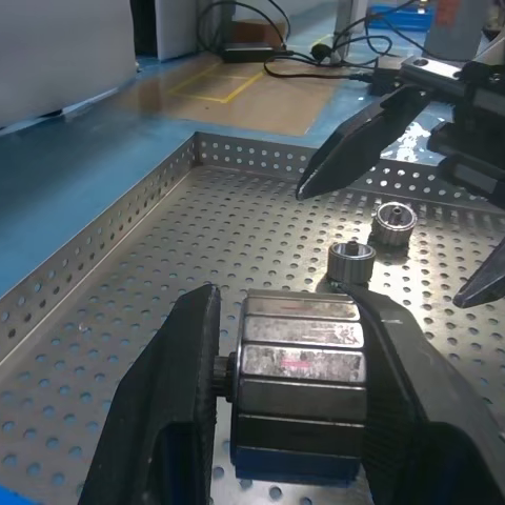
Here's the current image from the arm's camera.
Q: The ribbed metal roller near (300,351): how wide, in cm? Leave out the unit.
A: 2.4
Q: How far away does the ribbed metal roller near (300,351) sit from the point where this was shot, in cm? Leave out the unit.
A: 7.8
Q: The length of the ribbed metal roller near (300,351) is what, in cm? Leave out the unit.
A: 3.6
